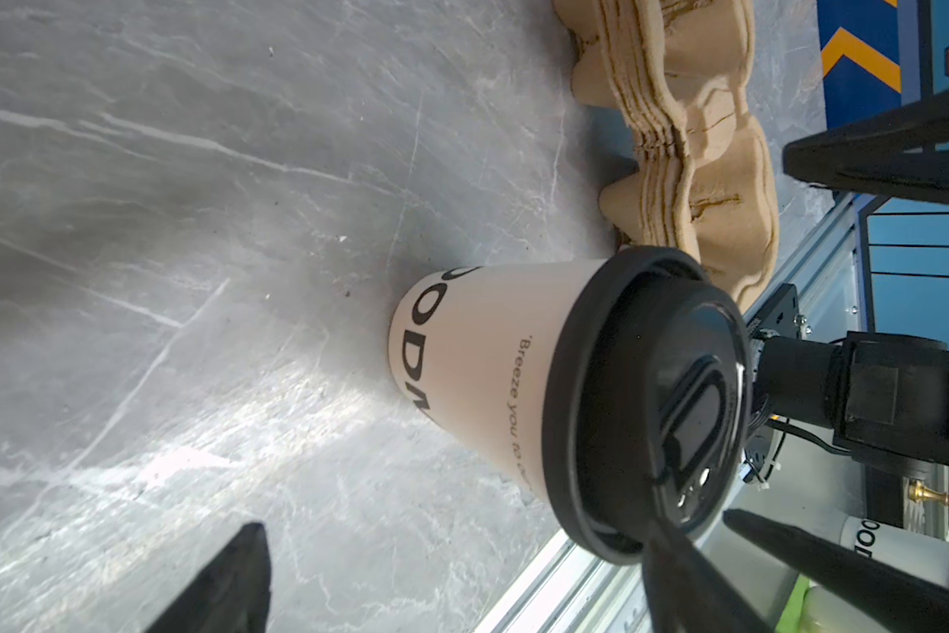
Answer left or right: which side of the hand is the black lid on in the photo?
Right.
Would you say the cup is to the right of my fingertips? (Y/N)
Y.
